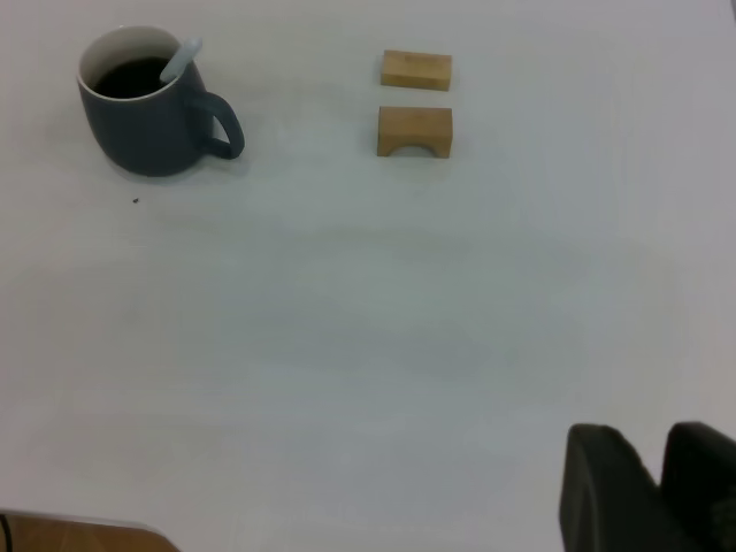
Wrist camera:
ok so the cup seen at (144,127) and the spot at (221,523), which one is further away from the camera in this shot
The cup seen at (144,127).
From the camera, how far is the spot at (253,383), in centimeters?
48.9 centimeters.
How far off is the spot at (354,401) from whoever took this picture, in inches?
19.0 inches.
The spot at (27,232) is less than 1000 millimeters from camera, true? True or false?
True.
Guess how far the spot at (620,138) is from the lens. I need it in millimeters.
602 millimeters.
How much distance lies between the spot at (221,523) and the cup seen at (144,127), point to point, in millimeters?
286 millimeters.
